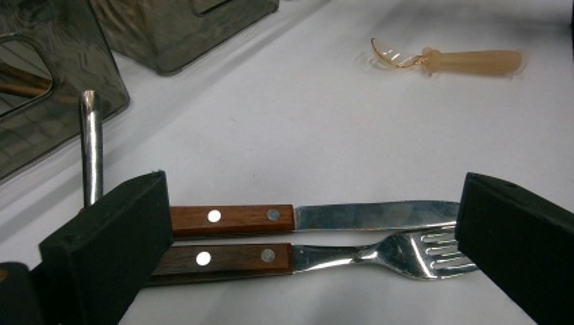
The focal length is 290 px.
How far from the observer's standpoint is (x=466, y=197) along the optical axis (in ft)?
0.271

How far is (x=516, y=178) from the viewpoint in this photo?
0.176 metres

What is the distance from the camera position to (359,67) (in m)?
0.239

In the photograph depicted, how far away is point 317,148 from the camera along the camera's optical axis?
0.180 meters

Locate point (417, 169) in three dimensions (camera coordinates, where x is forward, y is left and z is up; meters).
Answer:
(0.174, -0.078, -0.005)

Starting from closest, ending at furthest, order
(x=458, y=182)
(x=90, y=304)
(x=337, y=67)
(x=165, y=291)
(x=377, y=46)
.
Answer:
1. (x=90, y=304)
2. (x=165, y=291)
3. (x=458, y=182)
4. (x=337, y=67)
5. (x=377, y=46)

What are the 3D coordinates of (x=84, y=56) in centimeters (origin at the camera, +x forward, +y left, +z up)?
(15.3, 10.6, 5.6)

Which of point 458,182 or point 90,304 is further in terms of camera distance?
point 458,182

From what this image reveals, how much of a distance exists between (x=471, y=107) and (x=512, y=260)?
17.9 cm

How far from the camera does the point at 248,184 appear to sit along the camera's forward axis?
0.160m

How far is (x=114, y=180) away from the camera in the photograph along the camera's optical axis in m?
0.155

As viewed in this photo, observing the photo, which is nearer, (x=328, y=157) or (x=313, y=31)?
(x=328, y=157)

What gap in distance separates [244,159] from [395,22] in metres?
0.230

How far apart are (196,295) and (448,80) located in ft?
0.776

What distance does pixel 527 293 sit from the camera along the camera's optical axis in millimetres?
67

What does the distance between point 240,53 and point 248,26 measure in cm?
4.4

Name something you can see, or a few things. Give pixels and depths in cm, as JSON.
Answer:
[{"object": "wooden-handled knife", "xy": [298, 218], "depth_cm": 14.2}, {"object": "metal spoon handle", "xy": [91, 144], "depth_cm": 14.1}]

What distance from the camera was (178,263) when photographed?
0.395 feet
